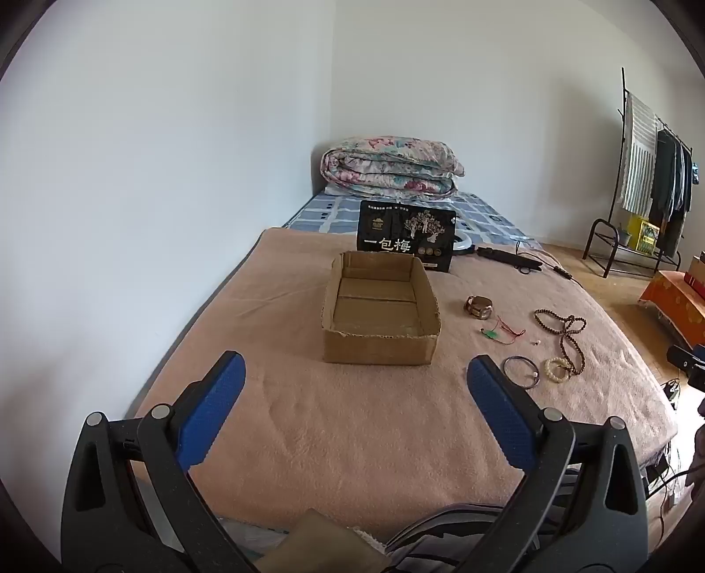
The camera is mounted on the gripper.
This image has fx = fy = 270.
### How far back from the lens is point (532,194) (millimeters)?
1694 mm.

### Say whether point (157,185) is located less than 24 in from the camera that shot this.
Yes.

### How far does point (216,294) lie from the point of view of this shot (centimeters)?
54.1 cm.

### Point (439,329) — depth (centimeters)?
36.9 cm.

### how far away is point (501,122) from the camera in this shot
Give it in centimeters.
147.3 cm.

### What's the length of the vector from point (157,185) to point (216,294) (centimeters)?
28.0 cm.

